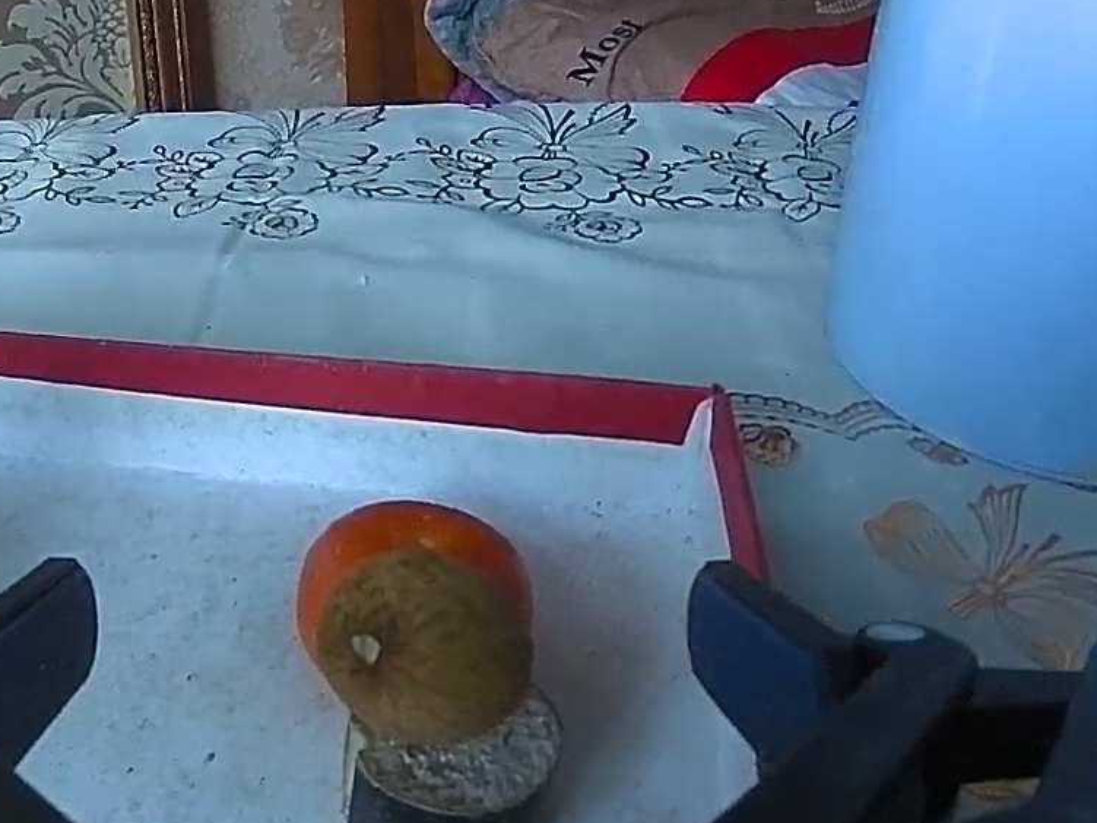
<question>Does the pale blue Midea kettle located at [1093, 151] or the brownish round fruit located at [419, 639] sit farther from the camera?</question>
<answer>the pale blue Midea kettle</answer>
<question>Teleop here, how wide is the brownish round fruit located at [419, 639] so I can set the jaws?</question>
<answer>2.7 centimeters</answer>
